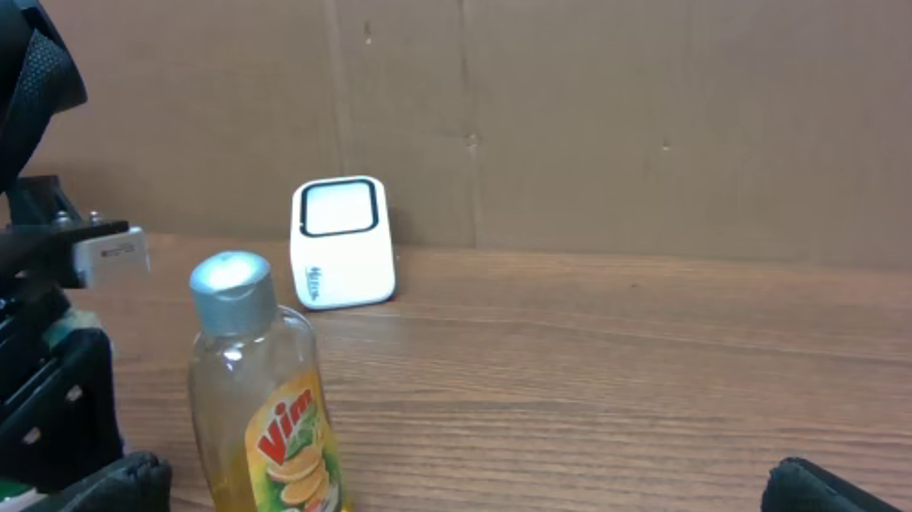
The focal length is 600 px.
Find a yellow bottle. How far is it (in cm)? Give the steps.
Location: (265, 443)
Opposite edges: (196, 435), (324, 406)
Apparent size = sqrt((324 - 196)**2 + (435 - 406)**2) = 131 px
Real size ~ 5.4 cm
Depth = focal length * real size / apparent size = 600 * 5.4 / 131 = 24.7 cm
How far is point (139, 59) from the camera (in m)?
0.666
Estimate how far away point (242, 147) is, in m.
0.682
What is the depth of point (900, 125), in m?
0.510
